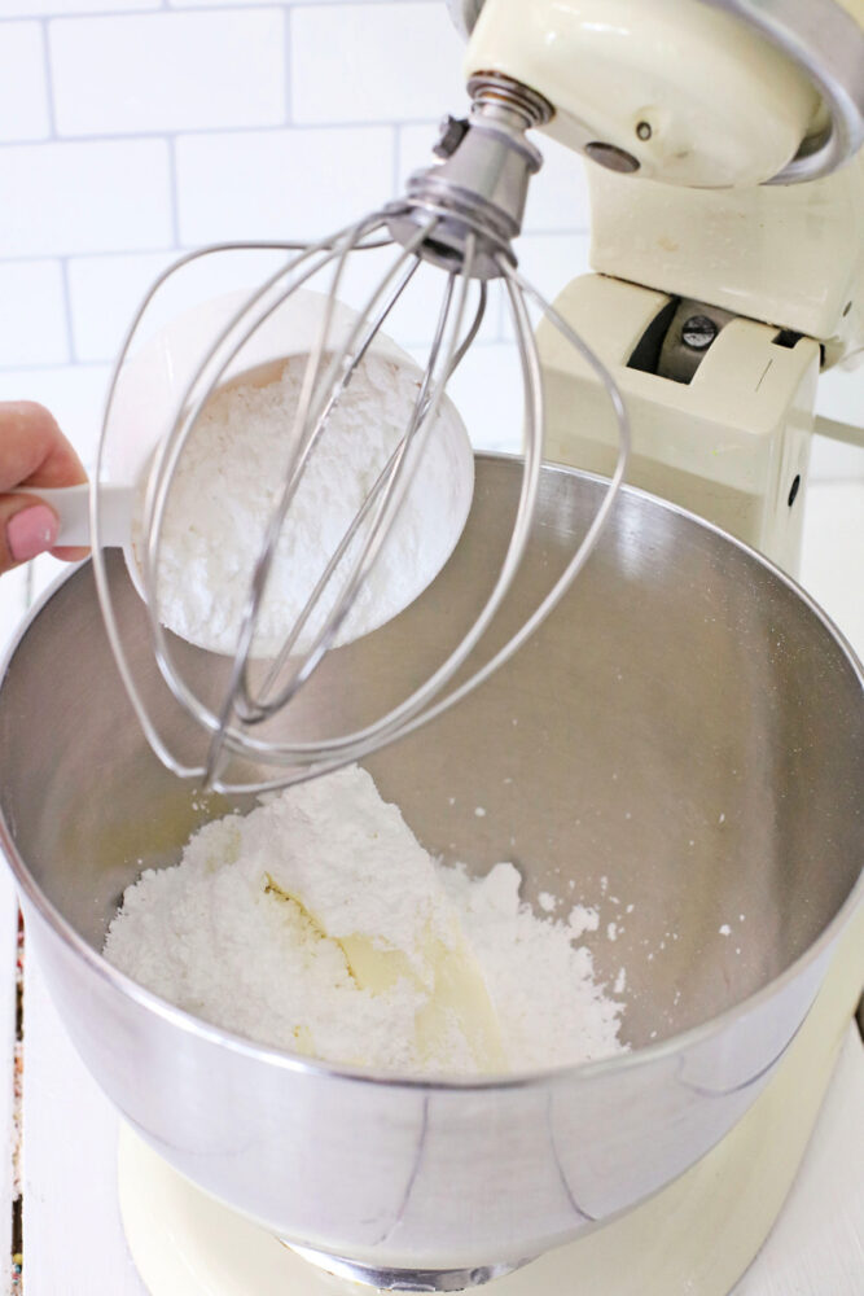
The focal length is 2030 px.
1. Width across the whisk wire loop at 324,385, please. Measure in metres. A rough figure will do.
0.11 m
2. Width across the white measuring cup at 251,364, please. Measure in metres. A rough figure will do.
0.08 m
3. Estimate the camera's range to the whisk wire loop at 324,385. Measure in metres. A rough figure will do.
0.43 m
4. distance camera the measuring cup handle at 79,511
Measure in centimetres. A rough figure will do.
49 cm
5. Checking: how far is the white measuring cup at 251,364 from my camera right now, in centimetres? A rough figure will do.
48 cm
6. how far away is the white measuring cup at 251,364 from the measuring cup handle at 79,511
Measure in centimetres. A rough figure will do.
5 cm
